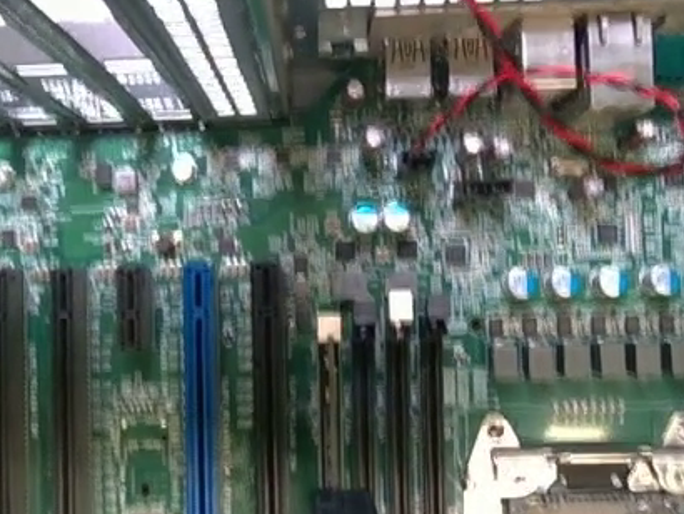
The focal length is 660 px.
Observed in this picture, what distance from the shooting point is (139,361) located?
0.661 ft

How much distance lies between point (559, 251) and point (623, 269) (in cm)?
2.0

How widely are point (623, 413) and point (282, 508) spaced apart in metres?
0.11

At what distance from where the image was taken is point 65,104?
18.0 centimetres

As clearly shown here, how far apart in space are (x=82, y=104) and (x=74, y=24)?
2.38 inches

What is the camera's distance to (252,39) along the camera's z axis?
136 mm

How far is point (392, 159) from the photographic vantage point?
0.675 feet

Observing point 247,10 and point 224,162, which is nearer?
point 247,10

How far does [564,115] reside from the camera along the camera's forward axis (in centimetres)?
19.8

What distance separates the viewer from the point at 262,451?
19.5 centimetres

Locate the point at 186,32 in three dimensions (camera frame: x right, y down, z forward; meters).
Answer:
(-0.031, -0.044, 0.128)

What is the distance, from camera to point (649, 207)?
0.21 metres

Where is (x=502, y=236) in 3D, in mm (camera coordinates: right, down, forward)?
(49, -6, 206)

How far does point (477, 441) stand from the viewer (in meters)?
0.20

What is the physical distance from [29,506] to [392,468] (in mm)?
114

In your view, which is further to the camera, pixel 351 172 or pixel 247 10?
pixel 351 172

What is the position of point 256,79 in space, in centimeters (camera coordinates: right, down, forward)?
(-2.1, -4.4, 16.2)

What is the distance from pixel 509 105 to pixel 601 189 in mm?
37

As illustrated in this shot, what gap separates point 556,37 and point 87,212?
5.76 inches

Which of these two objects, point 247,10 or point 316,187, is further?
point 316,187

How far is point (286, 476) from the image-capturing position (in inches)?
7.79
